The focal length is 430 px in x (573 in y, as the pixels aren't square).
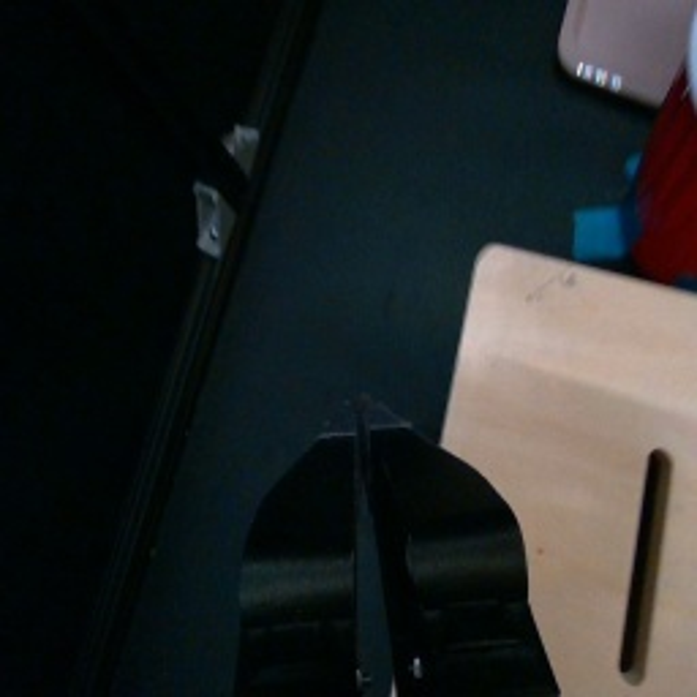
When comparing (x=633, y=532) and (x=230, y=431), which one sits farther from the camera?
(x=230, y=431)

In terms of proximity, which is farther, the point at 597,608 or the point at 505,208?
the point at 505,208

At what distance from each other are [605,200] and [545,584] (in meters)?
0.233

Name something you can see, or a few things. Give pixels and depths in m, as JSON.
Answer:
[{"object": "wooden box", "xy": [573, 385], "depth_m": 0.172}]

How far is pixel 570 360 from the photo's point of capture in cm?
17.4

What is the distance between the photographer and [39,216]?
0.245 m

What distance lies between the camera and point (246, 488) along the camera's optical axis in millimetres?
337

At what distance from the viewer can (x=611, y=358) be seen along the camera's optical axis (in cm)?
17.0

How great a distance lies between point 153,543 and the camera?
34.8 centimetres

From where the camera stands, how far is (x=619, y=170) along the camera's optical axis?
0.305 m

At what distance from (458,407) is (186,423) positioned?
0.842 feet

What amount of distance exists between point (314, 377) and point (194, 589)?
6.21 inches

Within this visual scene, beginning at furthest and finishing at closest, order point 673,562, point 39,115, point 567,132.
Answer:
point 567,132 → point 39,115 → point 673,562

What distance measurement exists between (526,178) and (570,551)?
9.00 inches

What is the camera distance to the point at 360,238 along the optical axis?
35.1 centimetres

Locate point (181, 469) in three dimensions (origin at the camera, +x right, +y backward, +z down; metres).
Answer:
(-0.140, -0.355, 0.076)

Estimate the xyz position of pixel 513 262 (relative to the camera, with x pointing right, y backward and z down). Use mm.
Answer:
(72, -186, -28)

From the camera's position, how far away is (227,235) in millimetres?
371
